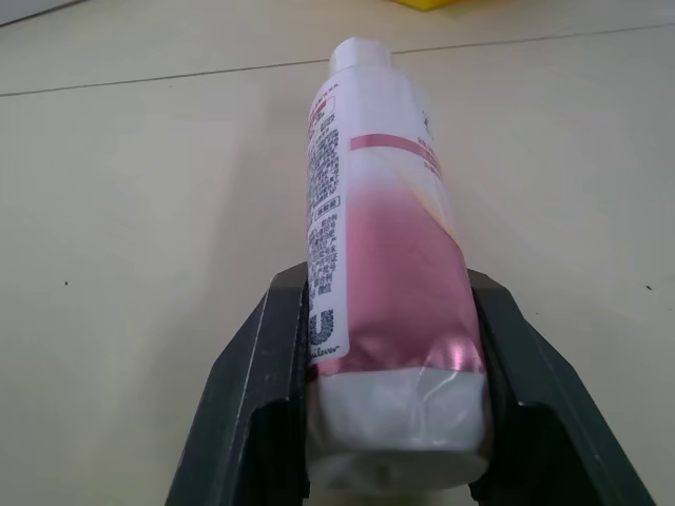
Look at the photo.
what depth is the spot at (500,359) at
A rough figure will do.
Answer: 61 mm
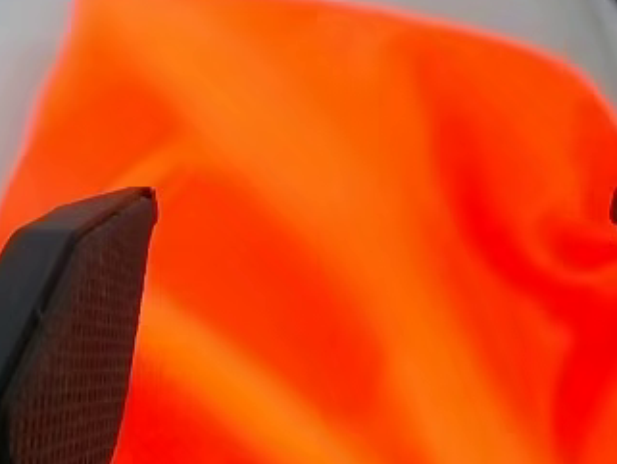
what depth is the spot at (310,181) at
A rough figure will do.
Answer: 172 mm
